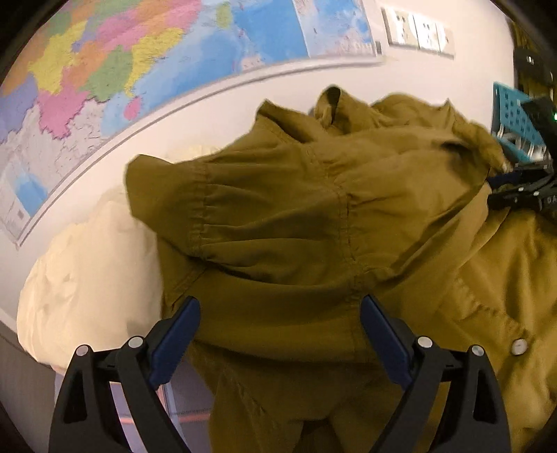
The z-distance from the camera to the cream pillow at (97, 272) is 11.8cm.
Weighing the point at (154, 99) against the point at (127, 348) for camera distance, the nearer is the point at (127, 348).
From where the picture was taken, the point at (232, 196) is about 13.3cm away.
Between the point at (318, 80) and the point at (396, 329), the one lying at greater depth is the point at (318, 80).
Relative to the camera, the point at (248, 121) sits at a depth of 28.1cm.
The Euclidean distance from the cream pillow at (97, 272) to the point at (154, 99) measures 24.1cm.
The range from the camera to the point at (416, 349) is 6.0cm.
